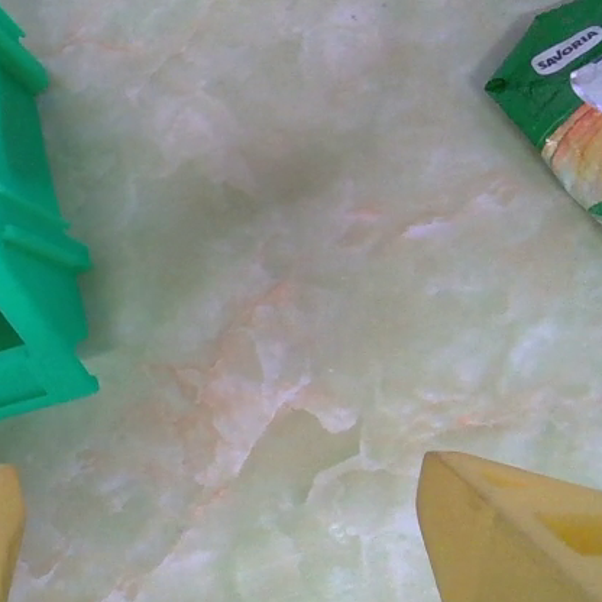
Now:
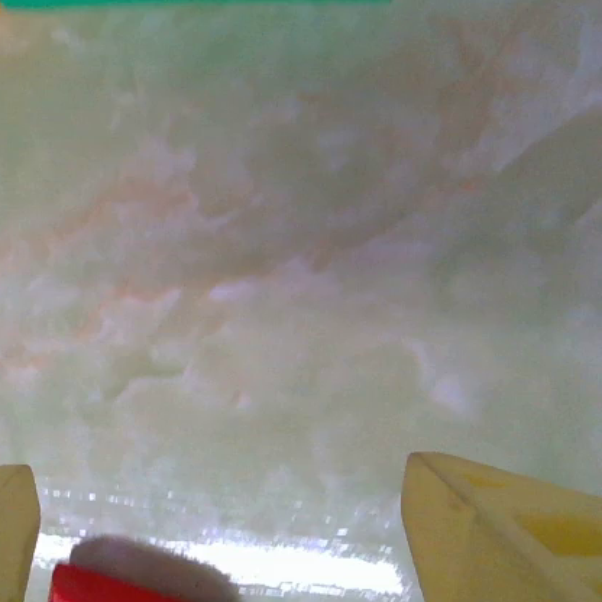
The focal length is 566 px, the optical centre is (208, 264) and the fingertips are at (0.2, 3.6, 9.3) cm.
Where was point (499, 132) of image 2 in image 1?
[229, 444]
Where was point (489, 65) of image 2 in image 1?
[204, 394]
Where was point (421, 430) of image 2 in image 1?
out of view
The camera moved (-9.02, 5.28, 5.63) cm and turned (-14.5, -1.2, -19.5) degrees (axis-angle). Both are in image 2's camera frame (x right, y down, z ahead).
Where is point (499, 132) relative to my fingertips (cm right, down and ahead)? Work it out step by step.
In image 1: (229, 444)
Lens distortion: small
With the camera's turn undone = (229, 444) rotated by (14.5, 1.2, 19.5) degrees = (205, 296)
Shift in x = 205 - 499 = -294 px
Pixels from centre = 205 - 208 = -3 px
Depth = (focal length * move right - pixels from centre * move ahead) / shift = (566 * (-9.02) - (-3) * 5.63) / (-294) = (-5105.32 - (-16.89)) / (-294) = -5088.43 / (-294) = 17.3 cm
Right of the camera = (x - centre x) * depth / focal length = (499 - 208) * 17.3 / 566 = 8.9 cm
Down from the camera = (y - centre y) * depth / focal length = (132 - 264) * 17.3 / 566 = -4.0 cm
Offset = (right, down, depth) - fingertips = (8.9, -4.0, 17.3) - (0.2, 3.6, 9.3) = (8.7, -7.6, 8.0) cm
Is that point where the fingertips would close? no
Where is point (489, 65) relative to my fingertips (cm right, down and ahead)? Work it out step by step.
In image 1: (204, 394)
Lens distortion: small
With the camera's turn undone = (204, 394) rotated by (14.5, 1.2, 19.5) degrees = (197, 245)
Shift in x = 197 - 489 = -292 px
Pixels from centre = 197 - 208 = -11 px
Depth = (focal length * move right - pixels from centre * move ahead) / shift = (566 * (-9.02) - (-11) * 5.63) / (-292) = (-5105.32 - (-61.93)) / (-292) = -5043.39 / (-292) = 17.3 cm
Right of the camera = (x - centre x) * depth / focal length = (489 - 208) * 17.3 / 566 = 8.6 cm
Down from the camera = (y - centre y) * depth / focal length = (65 - 264) * 17.3 / 566 = -6.1 cm
Offset = (right, down, depth) - fingertips = (8.6, -6.1, 17.3) - (0.2, 3.6, 9.3) = (8.4, -9.7, 8.0) cm
Is that point where the fingertips would close? no
